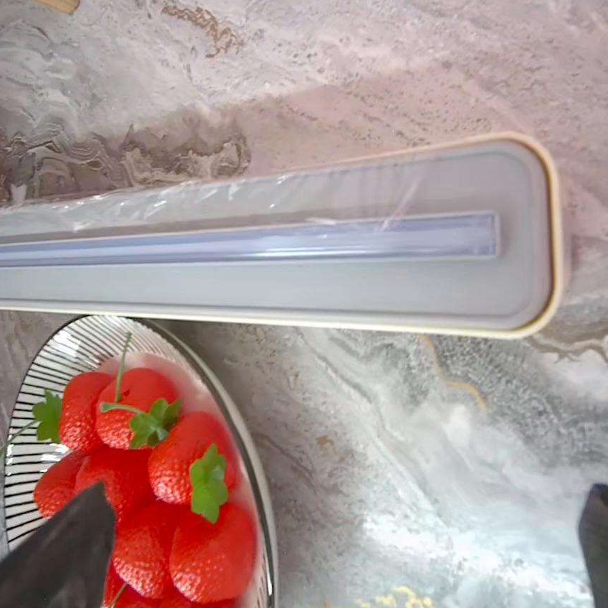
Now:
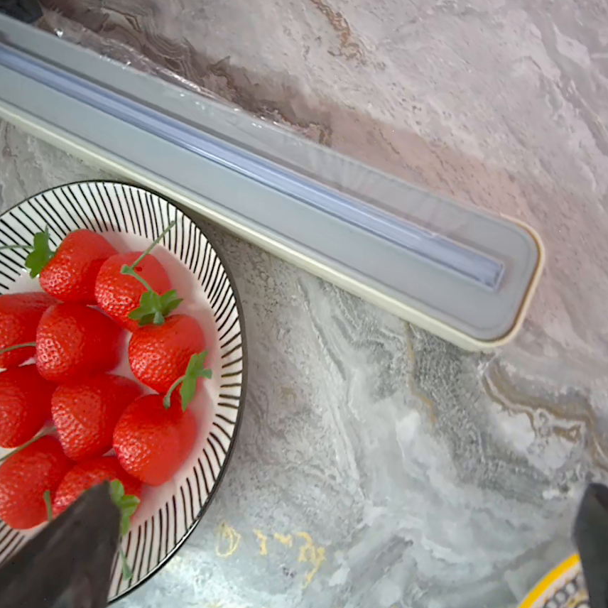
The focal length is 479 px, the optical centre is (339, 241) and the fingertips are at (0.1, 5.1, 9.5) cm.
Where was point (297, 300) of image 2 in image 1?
[290, 338]
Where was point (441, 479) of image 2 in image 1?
[522, 473]
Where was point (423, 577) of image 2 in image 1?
[552, 597]
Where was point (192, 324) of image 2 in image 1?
[194, 422]
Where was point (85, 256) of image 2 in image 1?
[82, 404]
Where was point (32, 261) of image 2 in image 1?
[49, 429]
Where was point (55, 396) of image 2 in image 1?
[115, 547]
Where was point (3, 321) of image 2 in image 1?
[52, 495]
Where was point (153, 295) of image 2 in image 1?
[143, 416]
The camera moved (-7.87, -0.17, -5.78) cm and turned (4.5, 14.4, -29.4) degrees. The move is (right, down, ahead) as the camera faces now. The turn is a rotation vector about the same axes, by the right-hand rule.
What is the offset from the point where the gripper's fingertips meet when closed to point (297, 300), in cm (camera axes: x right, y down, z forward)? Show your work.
Match in image 1: (290, 338)
Lens distortion: small
With the camera's turn undone = (290, 338) rotated by (-4.5, -14.4, 29.4) degrees = (109, 313)
Disparity in x = 109 - 297 = -188 px
Pixels from centre = 109 - 339 = -230 px
Depth = (focal length * move right - pixels from centre * move ahead) / disparity = (479 * (-7.87) - (-230) * (-5.78)) / (-188) = (-3769.73 - 1329.4) / (-188) = -5099.13 / (-188) = 27.1 cm
Right of the camera ≈ -2.4 cm
Down from the camera ≈ 3.1 cm
Offset = (right, down, depth) - fingertips = (-2.4, 3.1, 27.1) - (0.1, 5.1, 9.5) = (-2.5, -2.0, 17.6) cm
Between the fingers? no
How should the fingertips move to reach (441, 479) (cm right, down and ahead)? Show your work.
Match in image 1: (522, 473)
Lens distortion: small
With the camera's turn undone = (522, 473) rotated by (-4.5, -14.4, 29.4) degrees = (258, 544)
Disparity in x = 258 - 441 = -183 px
Pixels from centre = 258 - 339 = -81 px
Depth = (focal length * move right - pixels from centre * move ahead) / disparity = (479 * (-7.87) - (-81) * (-5.78)) / (-183) = (-3769.73 - 468.18) / (-183) = -4237.91 / (-183) = 23.2 cm
Right of the camera ≈ 4.9 cm
Down from the camera ≈ 10.7 cm
Offset = (right, down, depth) - fingertips = (4.9, 10.7, 23.2) - (0.1, 5.1, 9.5) = (4.8, 5.6, 13.7) cm
Between the fingers? no
